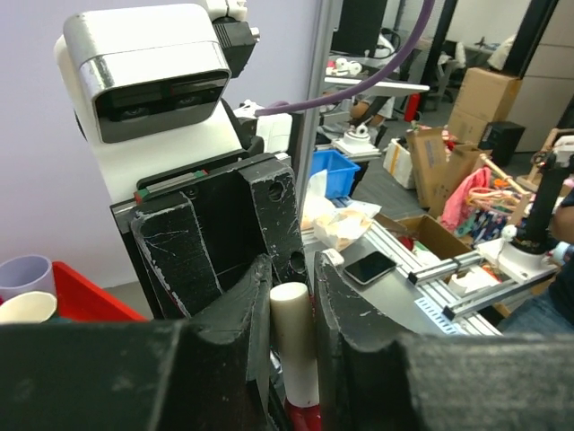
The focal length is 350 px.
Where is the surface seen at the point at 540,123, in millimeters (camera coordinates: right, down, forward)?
(2883, -1072, 4014)

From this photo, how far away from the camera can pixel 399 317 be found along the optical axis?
79.8 centimetres

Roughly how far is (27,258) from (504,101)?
13.344 feet

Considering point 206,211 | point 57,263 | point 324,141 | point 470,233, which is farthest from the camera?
point 470,233

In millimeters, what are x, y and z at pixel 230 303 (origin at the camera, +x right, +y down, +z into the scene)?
(-16, 23, 91)

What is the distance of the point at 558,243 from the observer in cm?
91.2

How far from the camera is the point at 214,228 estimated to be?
14.6cm

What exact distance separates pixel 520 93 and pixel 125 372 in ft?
14.985

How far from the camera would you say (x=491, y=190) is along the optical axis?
2269 mm

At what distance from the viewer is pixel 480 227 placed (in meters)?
2.266

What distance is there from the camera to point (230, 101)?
71.9 centimetres

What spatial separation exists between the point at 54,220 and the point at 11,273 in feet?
0.387

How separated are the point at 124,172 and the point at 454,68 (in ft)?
17.461

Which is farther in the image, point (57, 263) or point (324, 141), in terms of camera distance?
point (324, 141)

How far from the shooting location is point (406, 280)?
0.905 metres

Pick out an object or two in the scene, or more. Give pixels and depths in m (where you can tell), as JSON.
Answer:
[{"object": "white cylindrical cap", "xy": [294, 342], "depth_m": 0.120}, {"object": "small red bottle", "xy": [304, 419]}]

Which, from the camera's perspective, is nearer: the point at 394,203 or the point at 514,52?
the point at 394,203

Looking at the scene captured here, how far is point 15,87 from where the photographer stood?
1.804ft
